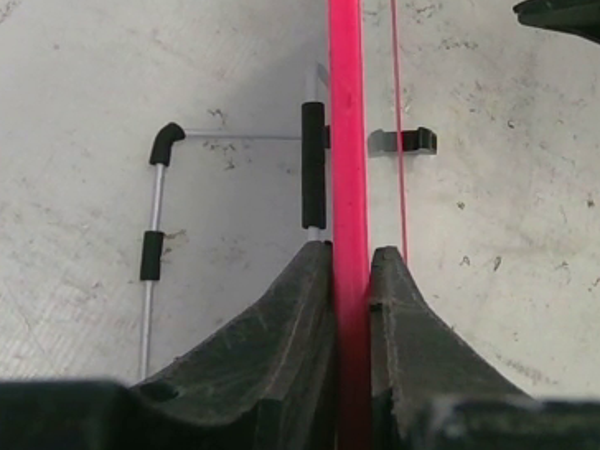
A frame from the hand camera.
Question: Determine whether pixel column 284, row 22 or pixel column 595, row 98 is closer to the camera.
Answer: Pixel column 284, row 22.

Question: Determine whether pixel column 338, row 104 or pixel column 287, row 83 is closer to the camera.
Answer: Pixel column 338, row 104.

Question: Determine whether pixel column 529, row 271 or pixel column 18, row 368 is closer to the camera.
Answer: Pixel column 18, row 368.

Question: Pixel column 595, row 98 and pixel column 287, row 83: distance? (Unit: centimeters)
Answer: Approximately 24.7 cm.

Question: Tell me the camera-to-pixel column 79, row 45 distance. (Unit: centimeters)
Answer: Approximately 41.0 cm.

